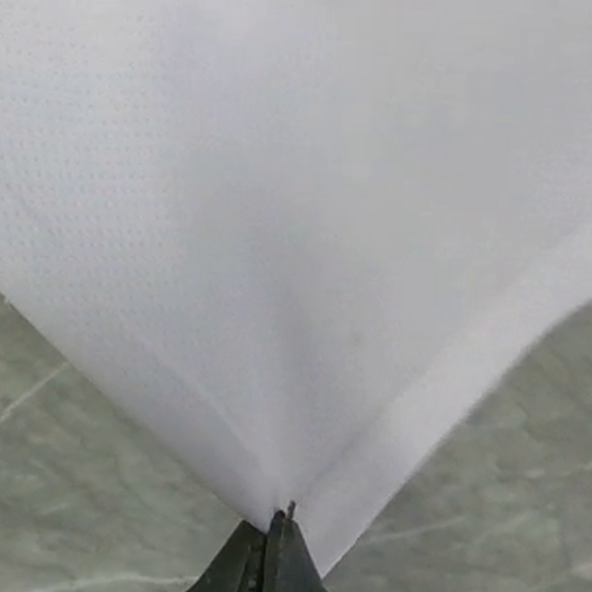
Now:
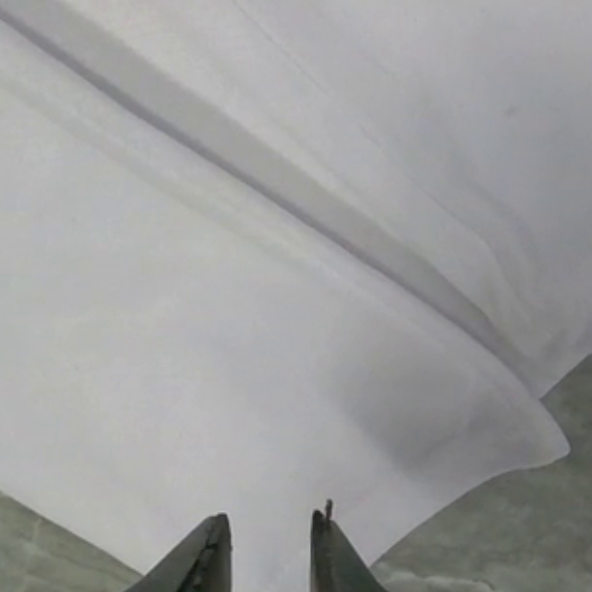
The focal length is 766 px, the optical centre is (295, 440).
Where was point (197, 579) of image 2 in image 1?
on the gripper
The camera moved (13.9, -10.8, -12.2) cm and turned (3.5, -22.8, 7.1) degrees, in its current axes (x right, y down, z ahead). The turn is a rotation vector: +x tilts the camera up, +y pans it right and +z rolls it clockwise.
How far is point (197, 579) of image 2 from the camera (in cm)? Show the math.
Match in image 1: it moves with the camera, so can't triangulate
Depth by eye ≈ 11.7 cm
